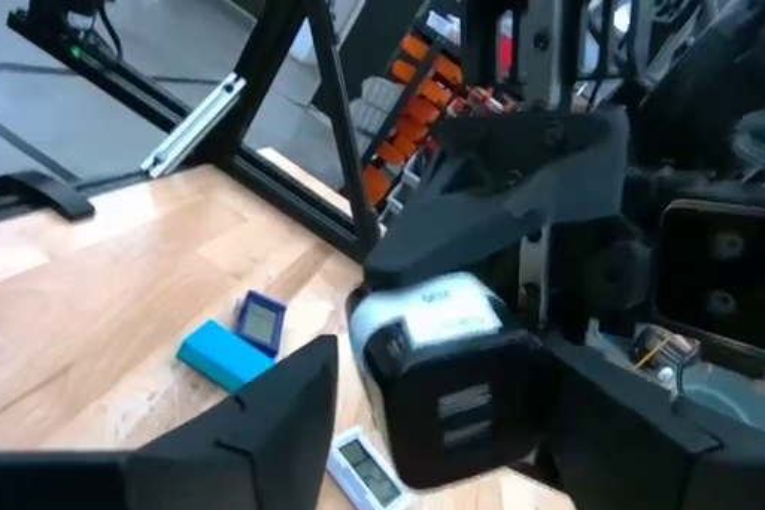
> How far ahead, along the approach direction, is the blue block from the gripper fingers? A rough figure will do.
~0.18 metres
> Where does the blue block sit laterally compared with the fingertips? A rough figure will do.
Left 0.12 metres
